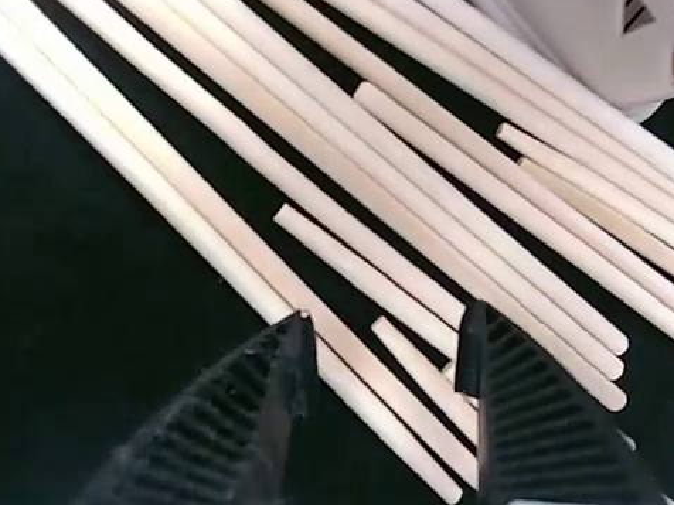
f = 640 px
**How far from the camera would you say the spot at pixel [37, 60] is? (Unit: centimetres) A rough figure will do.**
Roughly 13 centimetres from the viewpoint.

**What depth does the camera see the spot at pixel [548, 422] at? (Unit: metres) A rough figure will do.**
The spot at pixel [548, 422] sits about 0.10 metres away.

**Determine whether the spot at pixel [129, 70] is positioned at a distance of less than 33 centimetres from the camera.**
Yes.

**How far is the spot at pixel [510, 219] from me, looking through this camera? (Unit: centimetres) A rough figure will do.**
The spot at pixel [510, 219] sits about 15 centimetres away.

